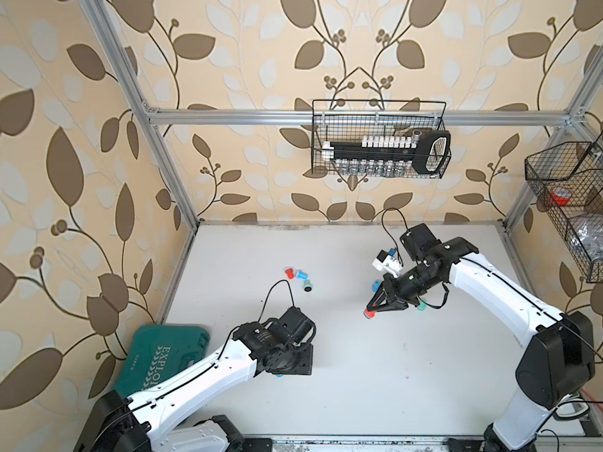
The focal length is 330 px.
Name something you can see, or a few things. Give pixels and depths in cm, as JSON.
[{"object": "socket rail tool black", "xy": [426, 151], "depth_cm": 84.6}]
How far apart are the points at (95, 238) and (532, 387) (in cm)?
92.2
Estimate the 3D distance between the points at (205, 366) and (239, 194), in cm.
78.2
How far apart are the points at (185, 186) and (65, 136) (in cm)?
46.5
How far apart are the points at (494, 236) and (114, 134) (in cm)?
122.4
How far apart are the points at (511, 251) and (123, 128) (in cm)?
126.7
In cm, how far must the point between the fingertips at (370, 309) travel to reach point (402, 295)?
10.2
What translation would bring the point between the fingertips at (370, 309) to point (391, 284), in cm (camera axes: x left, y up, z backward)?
-3.7, 6.7, 7.6
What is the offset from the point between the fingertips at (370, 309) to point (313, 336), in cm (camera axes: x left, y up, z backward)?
13.0, -3.4, 13.1
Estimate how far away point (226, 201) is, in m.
1.189
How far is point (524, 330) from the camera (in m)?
0.491
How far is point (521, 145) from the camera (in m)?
1.010
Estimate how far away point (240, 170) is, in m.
1.086
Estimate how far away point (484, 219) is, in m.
1.262
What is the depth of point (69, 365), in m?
0.680
